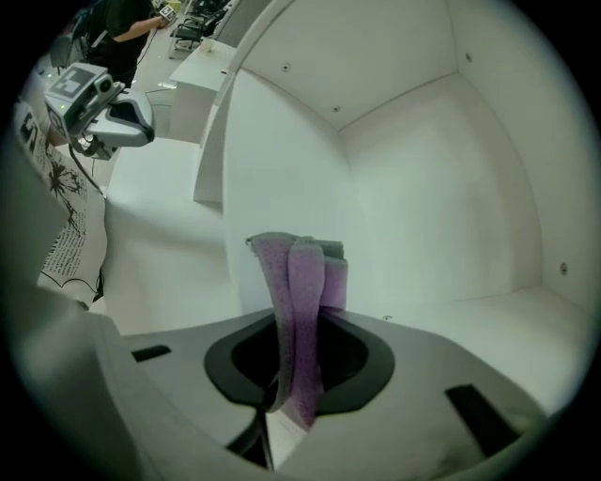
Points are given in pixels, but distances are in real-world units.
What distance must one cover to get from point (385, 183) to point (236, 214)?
0.26 meters

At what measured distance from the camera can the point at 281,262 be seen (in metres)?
0.10

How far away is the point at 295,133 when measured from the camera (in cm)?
16.8

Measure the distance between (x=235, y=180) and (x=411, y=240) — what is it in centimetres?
26.9

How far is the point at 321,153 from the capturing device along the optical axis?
20.5 cm

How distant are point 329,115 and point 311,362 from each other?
0.38 meters

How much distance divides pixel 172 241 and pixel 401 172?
0.69 meters

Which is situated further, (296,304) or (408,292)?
(408,292)

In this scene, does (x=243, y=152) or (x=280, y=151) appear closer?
(x=243, y=152)

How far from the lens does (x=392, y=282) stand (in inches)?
8.99

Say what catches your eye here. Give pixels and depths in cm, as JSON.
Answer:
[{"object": "cloth", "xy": [300, 268], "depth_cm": 9.6}, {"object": "white shelf", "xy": [189, 273], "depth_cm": 43.3}]

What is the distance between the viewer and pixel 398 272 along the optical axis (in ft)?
0.73

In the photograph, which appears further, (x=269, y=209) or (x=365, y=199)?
(x=365, y=199)

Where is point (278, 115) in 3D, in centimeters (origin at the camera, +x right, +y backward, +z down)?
(-3.0, -15.4, -16.4)

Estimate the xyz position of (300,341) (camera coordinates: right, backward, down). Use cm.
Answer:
(-0.1, -8.3, 7.1)

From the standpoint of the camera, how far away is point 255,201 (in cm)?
12.2

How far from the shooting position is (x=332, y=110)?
0.23m

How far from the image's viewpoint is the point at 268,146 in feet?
0.45
